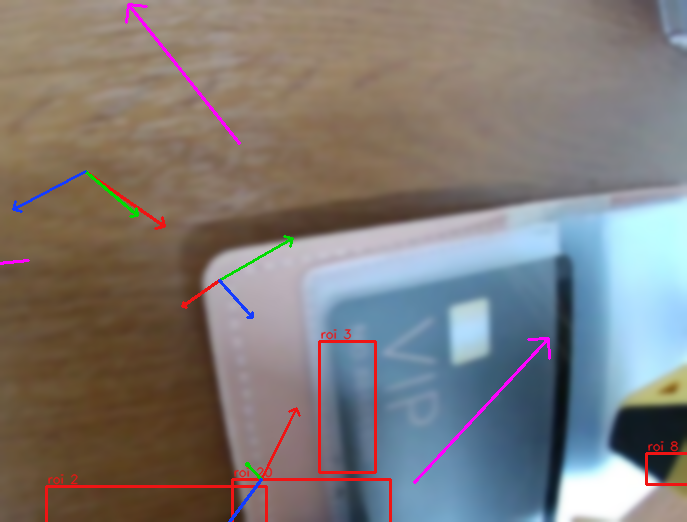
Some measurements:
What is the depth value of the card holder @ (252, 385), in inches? 3.2 inches.
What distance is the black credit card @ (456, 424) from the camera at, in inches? 3.9 inches.
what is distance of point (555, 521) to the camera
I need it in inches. 4.7 inches.
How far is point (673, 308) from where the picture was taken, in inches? 5.4 inches.
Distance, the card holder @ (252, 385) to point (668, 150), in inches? 5.4 inches.
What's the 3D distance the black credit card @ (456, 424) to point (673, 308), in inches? 3.5 inches.
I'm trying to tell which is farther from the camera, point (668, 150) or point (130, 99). Point (668, 150).
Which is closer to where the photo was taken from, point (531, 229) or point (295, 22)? Point (295, 22).
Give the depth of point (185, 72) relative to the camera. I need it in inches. 3.0 inches.
